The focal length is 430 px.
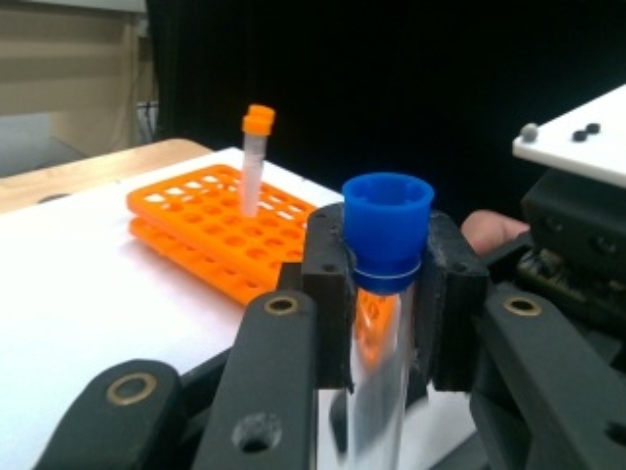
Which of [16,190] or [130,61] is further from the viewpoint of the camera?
[130,61]

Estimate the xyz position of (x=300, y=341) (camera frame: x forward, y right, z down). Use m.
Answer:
(0.065, -0.002, 0.016)

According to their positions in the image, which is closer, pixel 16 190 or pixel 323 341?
pixel 323 341

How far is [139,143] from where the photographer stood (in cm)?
184.5

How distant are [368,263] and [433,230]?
0.062ft

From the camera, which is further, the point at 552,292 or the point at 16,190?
the point at 16,190

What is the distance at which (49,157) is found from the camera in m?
1.916

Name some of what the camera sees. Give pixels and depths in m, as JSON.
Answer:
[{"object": "blue cap", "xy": [388, 228], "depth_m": 0.086}]

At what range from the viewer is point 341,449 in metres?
0.108

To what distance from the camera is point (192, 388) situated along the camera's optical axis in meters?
0.071

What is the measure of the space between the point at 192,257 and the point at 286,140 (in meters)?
1.010

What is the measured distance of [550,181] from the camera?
14.0 cm

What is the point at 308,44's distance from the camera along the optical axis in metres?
1.158

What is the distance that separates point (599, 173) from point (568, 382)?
3.41 inches

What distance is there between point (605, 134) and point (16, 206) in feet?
1.612

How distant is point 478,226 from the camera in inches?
8.01

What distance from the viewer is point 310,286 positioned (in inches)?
3.23

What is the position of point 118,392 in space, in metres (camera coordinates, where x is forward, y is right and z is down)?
(0.060, -0.027, 0.022)
